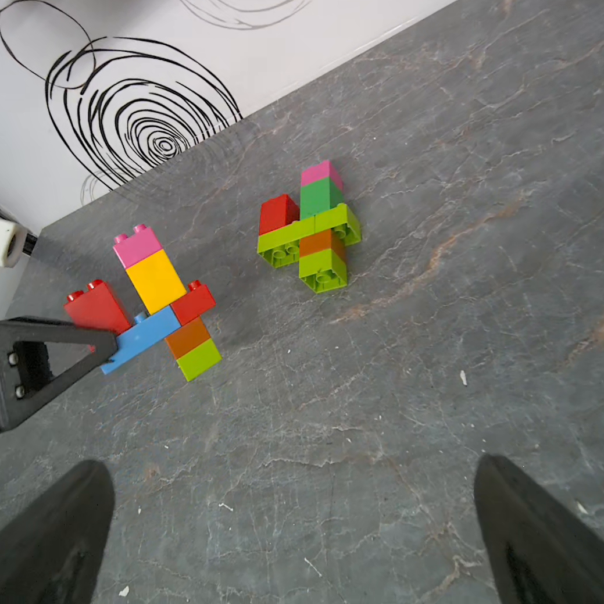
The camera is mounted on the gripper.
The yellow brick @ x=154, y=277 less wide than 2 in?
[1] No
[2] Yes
2
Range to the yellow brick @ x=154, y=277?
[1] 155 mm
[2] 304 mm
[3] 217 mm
2
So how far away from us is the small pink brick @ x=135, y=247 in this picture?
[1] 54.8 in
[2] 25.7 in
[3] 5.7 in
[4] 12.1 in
4
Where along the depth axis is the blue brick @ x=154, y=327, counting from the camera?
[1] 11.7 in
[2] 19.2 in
1
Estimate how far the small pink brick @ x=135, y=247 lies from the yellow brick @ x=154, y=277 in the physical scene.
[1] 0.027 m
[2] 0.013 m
1
